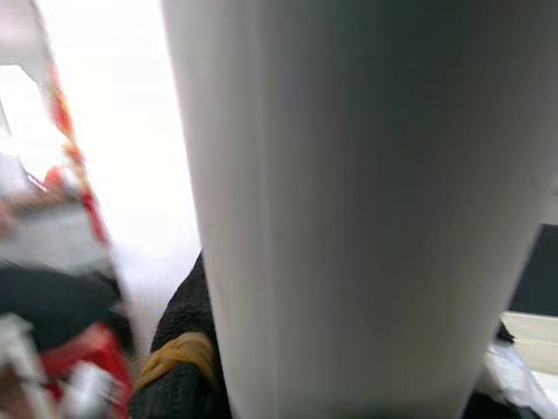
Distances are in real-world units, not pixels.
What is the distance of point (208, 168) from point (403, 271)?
3.2cm

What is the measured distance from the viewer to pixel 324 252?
0.05m

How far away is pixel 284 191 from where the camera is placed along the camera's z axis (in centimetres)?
4.8

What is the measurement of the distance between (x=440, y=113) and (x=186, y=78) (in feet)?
0.11

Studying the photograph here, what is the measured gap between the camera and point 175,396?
6.2cm

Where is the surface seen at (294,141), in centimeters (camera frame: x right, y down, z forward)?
(0.2, -0.8, 4.5)

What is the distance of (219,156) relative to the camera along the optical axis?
0.05 meters

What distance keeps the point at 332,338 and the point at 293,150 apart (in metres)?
0.03

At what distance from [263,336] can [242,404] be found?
0.01 meters

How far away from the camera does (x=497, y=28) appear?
0.04 metres

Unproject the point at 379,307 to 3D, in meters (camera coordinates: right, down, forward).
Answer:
(0.015, 0.015, 0.053)

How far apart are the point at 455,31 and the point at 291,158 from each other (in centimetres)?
2.3

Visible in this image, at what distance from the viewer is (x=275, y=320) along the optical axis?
57 mm

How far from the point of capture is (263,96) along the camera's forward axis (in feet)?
0.14

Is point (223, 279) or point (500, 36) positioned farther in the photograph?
point (223, 279)

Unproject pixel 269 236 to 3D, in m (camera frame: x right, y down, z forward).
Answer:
(-0.002, 0.005, 0.051)

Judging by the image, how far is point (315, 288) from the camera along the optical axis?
5.2 cm

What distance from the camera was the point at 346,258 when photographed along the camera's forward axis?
0.163 feet
